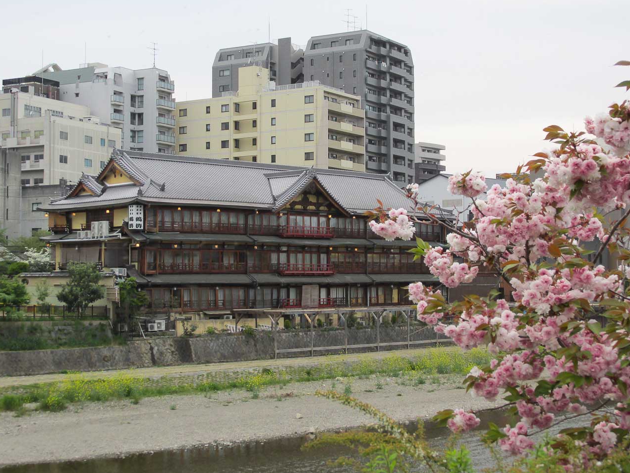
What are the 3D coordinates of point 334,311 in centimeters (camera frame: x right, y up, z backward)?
(123, -475, -5056)

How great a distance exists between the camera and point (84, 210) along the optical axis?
167 ft

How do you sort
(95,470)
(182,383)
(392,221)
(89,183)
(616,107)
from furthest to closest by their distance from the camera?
(89,183) → (182,383) → (95,470) → (392,221) → (616,107)

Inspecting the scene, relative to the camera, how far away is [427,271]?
62.2m

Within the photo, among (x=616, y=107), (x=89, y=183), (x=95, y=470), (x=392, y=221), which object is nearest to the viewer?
(x=616, y=107)

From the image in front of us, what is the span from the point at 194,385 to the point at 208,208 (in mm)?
15116

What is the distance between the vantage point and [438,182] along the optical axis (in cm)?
7189

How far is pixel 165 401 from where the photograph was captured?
35.0m

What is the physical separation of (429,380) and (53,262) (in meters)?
26.8

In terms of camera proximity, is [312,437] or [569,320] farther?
[312,437]

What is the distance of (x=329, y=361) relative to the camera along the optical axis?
4483 cm

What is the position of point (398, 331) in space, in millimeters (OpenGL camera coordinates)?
(5649, -6400, -53802)

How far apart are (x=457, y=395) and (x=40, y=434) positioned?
18.8 metres

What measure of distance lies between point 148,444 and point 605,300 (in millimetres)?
22131

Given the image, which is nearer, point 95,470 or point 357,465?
point 357,465

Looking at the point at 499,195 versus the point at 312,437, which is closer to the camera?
the point at 499,195

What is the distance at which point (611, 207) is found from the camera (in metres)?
9.21

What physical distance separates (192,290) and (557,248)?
134 ft

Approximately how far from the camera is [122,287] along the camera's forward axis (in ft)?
143

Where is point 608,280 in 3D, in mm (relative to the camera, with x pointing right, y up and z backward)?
(3317, -502, -8987)

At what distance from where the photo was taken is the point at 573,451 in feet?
30.7

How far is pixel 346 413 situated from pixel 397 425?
80.9 feet

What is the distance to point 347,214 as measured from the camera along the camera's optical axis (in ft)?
186
